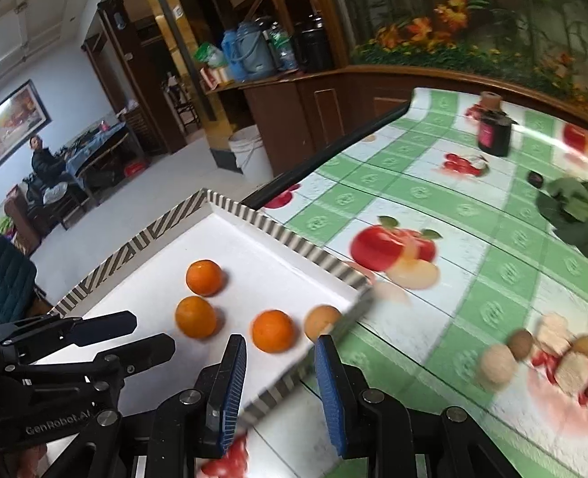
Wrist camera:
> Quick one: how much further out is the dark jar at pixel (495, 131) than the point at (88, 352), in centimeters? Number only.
9.7
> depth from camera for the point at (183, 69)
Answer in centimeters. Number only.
179.6
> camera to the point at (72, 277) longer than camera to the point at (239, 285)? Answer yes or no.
Yes.
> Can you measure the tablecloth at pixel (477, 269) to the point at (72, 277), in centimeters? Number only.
264.4
